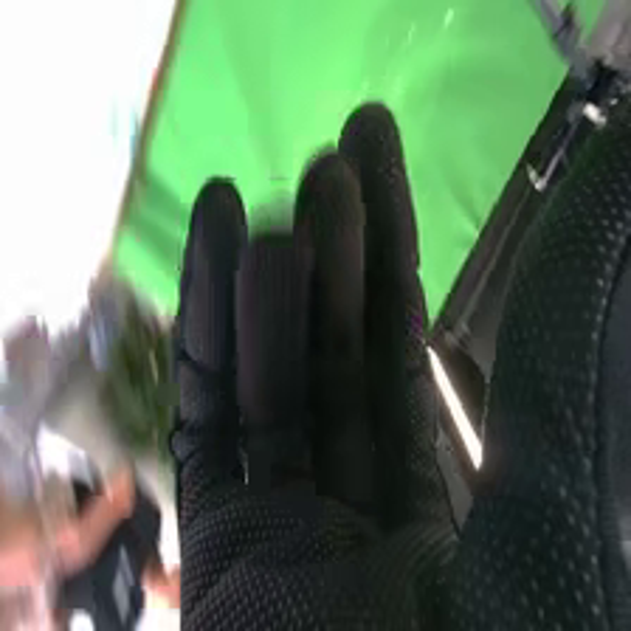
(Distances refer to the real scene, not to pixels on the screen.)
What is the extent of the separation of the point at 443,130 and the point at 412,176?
0.493 ft

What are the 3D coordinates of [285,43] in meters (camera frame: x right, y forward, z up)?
(-0.116, 1.123, 0.538)

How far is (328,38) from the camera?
112.4cm

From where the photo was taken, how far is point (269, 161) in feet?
4.03

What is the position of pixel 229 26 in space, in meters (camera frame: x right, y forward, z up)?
(-0.311, 1.106, 0.564)

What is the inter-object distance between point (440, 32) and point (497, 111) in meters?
0.30

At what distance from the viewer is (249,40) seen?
3.674 ft

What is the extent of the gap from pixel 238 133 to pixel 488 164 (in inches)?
39.32

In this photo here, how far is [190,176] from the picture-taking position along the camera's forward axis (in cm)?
120.1

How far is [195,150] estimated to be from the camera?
1188mm

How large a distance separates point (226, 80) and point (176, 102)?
19.0cm

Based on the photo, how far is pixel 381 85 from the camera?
1.18m

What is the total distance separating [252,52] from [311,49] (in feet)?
0.69

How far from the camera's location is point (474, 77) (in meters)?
1.21

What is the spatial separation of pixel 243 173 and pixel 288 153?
18.1cm

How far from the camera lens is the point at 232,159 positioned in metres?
1.22

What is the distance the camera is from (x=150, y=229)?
1.21m

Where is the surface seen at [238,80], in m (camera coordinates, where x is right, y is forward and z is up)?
(-0.293, 1.152, 0.477)
